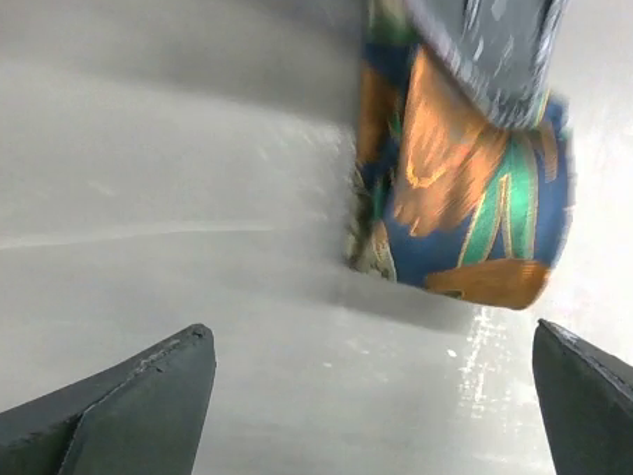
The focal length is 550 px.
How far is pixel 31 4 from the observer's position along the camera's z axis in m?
0.190

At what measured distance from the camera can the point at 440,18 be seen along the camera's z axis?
0.138 m

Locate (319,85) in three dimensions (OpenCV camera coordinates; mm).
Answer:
(1, -52, 192)

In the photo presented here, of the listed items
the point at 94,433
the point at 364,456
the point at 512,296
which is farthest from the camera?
the point at 364,456

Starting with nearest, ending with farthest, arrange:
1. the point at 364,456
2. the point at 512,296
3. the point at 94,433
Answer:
the point at 94,433
the point at 512,296
the point at 364,456

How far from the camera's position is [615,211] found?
0.192 meters

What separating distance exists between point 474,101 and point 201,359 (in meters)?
0.098

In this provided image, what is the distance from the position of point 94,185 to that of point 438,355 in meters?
0.128

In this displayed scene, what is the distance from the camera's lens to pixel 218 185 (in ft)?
0.615

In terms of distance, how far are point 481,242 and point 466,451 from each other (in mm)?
84

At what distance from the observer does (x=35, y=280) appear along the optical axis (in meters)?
0.182

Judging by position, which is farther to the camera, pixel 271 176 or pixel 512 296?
pixel 271 176

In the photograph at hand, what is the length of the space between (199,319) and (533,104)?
12.2 cm

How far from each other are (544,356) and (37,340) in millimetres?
155

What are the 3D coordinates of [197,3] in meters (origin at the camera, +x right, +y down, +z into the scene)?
(-0.040, -0.079, 0.192)

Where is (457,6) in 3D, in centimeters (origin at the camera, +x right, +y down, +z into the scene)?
(3.6, -5.8, 13.8)

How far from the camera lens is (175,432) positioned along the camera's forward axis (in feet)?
0.402

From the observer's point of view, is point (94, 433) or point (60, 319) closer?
point (94, 433)

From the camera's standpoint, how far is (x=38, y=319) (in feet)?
0.595

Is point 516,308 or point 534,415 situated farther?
point 534,415

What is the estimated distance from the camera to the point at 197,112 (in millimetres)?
189

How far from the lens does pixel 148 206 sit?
186 mm

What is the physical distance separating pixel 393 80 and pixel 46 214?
0.122m
